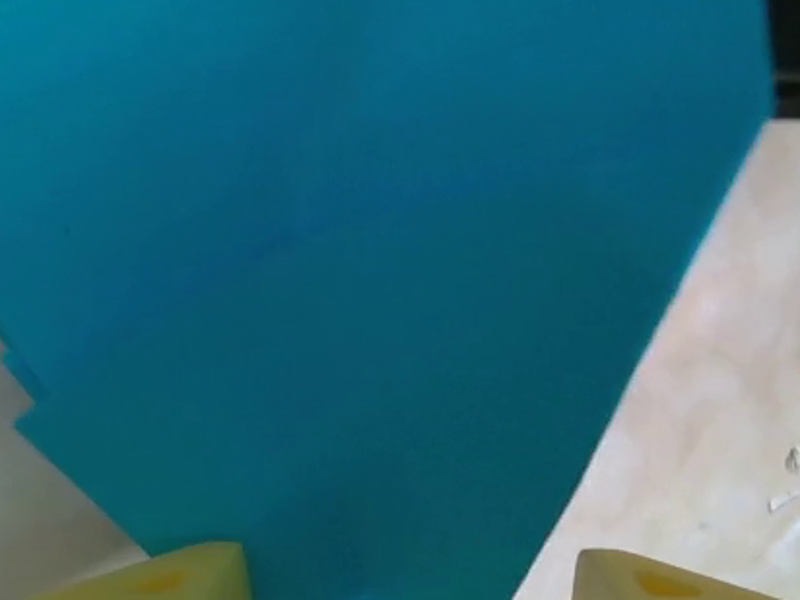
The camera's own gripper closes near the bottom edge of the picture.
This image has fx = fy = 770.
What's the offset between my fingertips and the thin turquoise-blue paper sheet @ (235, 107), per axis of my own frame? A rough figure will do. Travel 2 cm left, 5 cm up and 3 cm forward.
